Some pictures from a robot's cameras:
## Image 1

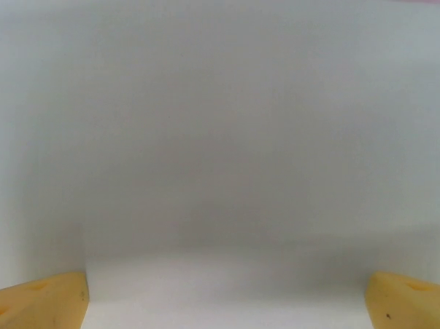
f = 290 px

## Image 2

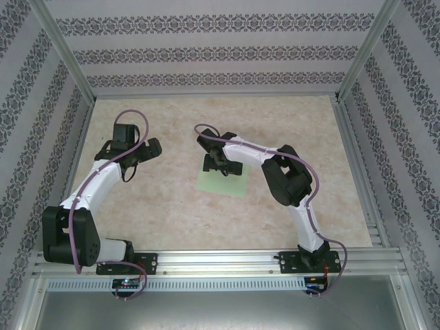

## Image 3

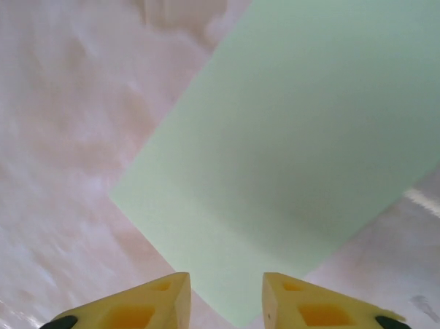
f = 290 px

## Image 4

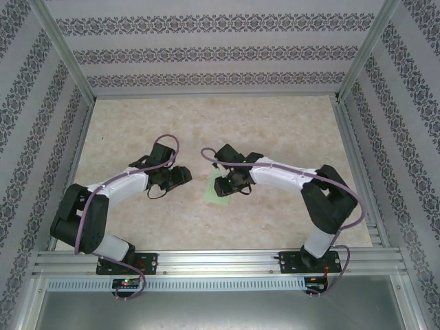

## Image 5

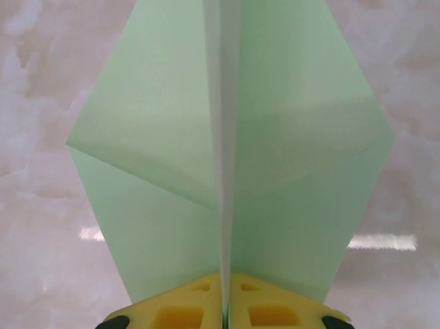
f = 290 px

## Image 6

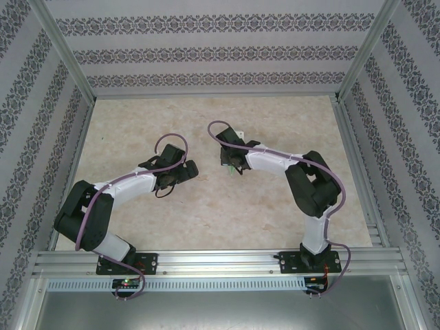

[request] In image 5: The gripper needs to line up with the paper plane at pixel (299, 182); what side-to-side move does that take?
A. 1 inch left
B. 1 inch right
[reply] B
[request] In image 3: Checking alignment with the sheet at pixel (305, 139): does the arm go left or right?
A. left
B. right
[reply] B
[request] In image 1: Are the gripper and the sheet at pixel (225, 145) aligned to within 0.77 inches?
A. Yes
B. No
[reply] B
